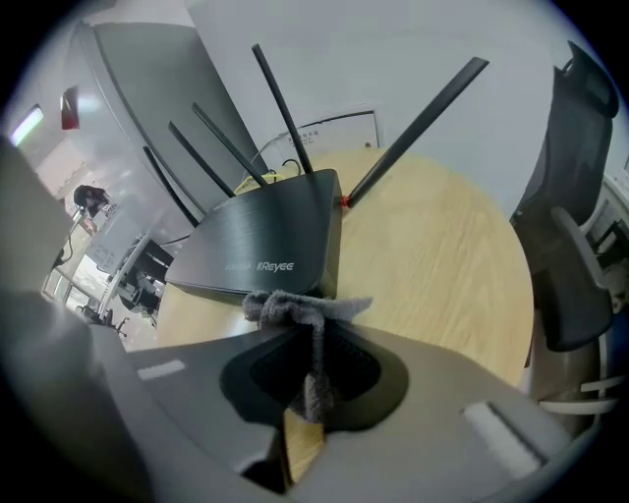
Query: Is it the case that the black router at (263, 245) is closer to the camera than the small grey cloth at (304, 309)? Reply YES or NO.
Result: NO
Query: Between point (352, 303) and point (402, 194), how much farther out is the latter (millimetres)?
Result: 67 millimetres
Query: At what distance from the camera does point (328, 245) appear (millimetres)?
Result: 103 millimetres
Query: Could you estimate how far point (257, 208) is from the camera (millimetres)?
Result: 172 millimetres
